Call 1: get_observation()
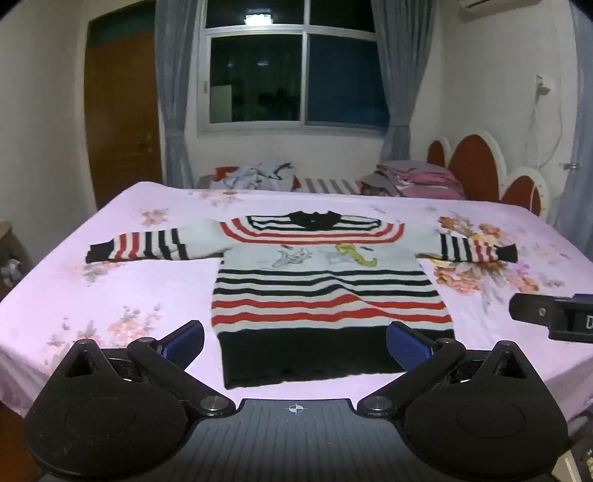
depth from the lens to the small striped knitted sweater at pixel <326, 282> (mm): 510
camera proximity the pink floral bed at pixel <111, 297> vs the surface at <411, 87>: pink floral bed at pixel <111, 297>
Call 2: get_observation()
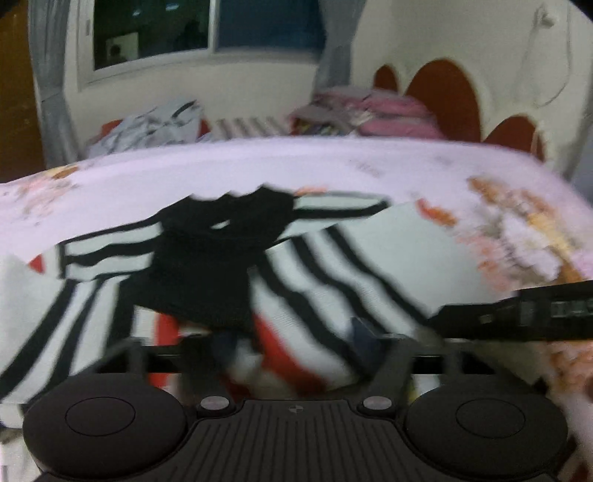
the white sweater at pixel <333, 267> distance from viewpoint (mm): 232
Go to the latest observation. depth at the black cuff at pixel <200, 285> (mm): 200
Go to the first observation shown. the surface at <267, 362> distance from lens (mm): 350
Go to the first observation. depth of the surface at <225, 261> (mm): 563
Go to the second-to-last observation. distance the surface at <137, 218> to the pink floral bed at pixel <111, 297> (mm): 372
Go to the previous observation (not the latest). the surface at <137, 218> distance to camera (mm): 726
